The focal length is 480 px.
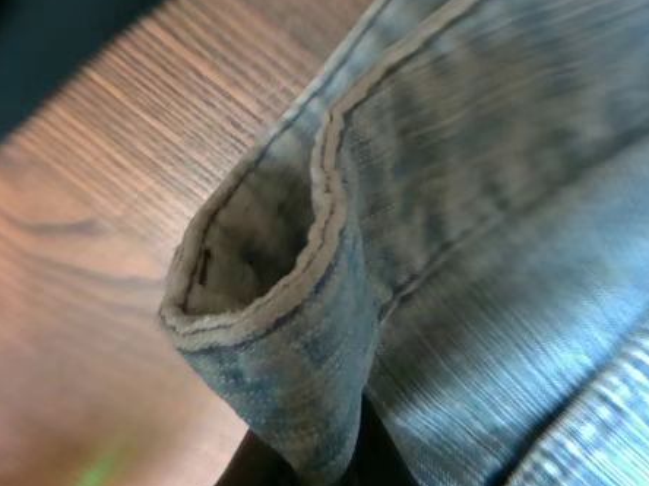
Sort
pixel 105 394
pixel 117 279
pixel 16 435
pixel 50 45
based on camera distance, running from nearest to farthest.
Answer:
pixel 50 45 → pixel 117 279 → pixel 105 394 → pixel 16 435

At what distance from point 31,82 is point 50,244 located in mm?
59

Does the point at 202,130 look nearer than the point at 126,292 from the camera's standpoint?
Yes

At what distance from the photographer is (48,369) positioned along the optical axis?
19.1 centimetres

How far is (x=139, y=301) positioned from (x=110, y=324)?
1.9 cm

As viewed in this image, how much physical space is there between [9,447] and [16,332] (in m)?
0.078

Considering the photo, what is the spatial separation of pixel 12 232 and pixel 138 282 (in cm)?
4.8

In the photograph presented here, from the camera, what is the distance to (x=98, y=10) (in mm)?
112

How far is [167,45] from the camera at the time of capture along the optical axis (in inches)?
4.81

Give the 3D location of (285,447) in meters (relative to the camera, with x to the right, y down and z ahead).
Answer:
(-0.005, 0.029, 0.067)

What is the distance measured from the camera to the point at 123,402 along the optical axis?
0.189m

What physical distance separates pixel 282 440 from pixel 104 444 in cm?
17.4

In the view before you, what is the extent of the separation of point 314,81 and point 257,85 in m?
0.015

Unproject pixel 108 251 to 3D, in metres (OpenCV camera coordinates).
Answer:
(-0.071, 0.003, 0.156)

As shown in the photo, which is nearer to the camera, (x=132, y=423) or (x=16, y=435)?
(x=132, y=423)

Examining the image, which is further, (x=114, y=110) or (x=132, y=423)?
(x=132, y=423)

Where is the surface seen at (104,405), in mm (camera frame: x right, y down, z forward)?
(-90, 66, 193)

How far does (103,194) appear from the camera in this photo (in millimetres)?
147

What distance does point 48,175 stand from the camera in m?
0.148

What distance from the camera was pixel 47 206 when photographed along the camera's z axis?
0.506 feet

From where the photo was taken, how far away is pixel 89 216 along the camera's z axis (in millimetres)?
152

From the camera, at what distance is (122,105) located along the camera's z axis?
0.435 ft

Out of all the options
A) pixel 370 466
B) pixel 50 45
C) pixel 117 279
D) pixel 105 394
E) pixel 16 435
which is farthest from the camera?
pixel 16 435
